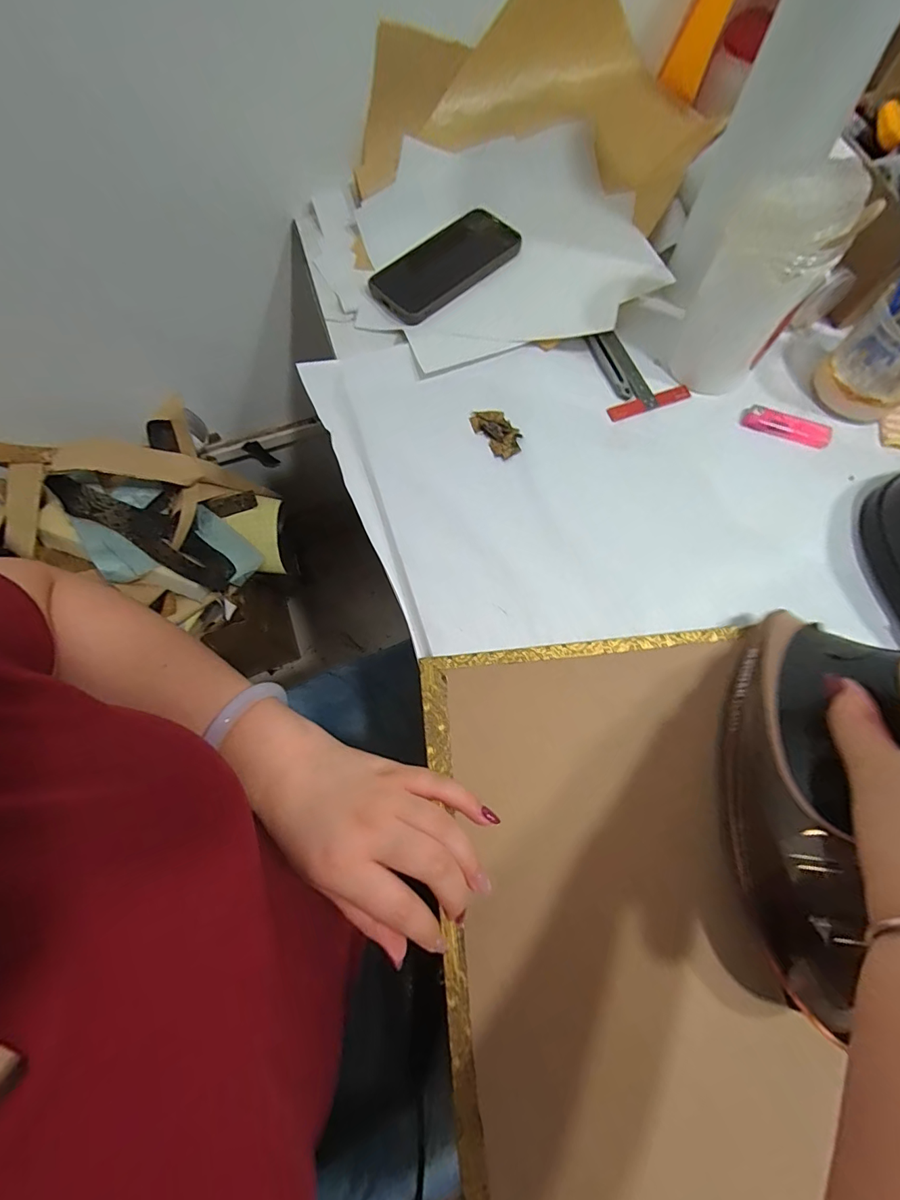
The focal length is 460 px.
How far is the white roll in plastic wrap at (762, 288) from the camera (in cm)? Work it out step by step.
Edges: (853, 154), (674, 377)
Physical span: about 24.3 cm
Span in the image = sqrt((853 - 674)^2 + (377 - 154)^2) = 286 px
Distance = focal length * physical span / span in the image = 460 * 24.3 / 286 = 39.1 cm
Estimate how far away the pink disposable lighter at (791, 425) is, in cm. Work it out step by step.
Edges: (742, 413), (831, 440)
Physical span: about 8.8 cm
Span in the image = sqrt((831 - 742)^2 + (440 - 413)^2) = 93 px
Distance = focal length * physical span / span in the image = 460 * 8.8 / 93 = 43.5 cm
